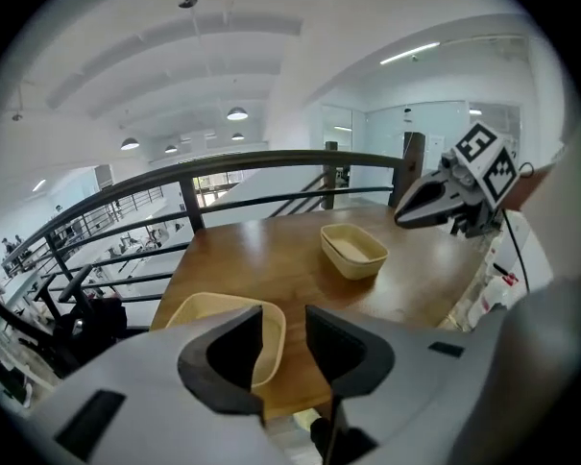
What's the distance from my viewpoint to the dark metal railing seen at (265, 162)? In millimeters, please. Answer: 645 millimeters
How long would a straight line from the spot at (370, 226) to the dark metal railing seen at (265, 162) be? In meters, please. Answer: 0.539 meters
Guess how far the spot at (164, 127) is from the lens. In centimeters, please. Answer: 380.7 centimeters
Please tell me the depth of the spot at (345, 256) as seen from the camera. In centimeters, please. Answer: 28.4 centimeters
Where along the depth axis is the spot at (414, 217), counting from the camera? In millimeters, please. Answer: 178 millimeters
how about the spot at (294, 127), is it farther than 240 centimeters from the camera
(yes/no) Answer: Yes
